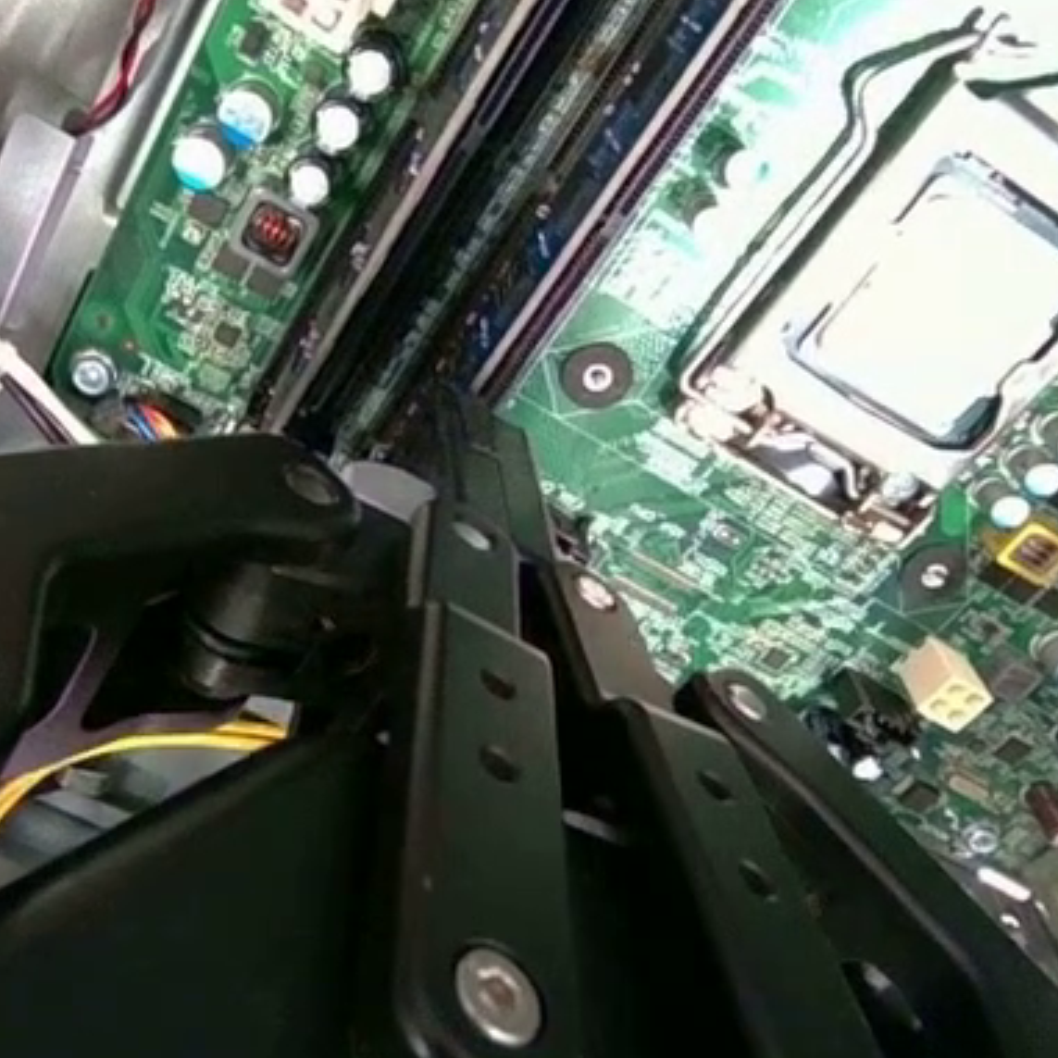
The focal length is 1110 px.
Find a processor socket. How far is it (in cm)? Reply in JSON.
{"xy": [959, 245], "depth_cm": 16.5}
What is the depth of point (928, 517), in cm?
19.0
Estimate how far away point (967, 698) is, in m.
0.20
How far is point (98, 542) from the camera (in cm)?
9.4
